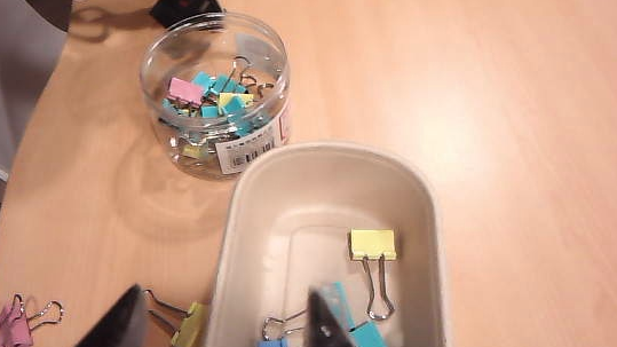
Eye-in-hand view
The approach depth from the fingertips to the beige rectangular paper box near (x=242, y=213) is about 14.7 centimetres.
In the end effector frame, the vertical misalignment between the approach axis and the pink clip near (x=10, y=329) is 19.1 centimetres down.
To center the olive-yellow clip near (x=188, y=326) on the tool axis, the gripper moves 3.9 centimetres to the left and 18.0 centimetres down.
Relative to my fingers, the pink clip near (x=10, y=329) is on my left.
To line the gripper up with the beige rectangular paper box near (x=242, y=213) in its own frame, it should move 0.9 centimetres to the left and 12.1 centimetres down.
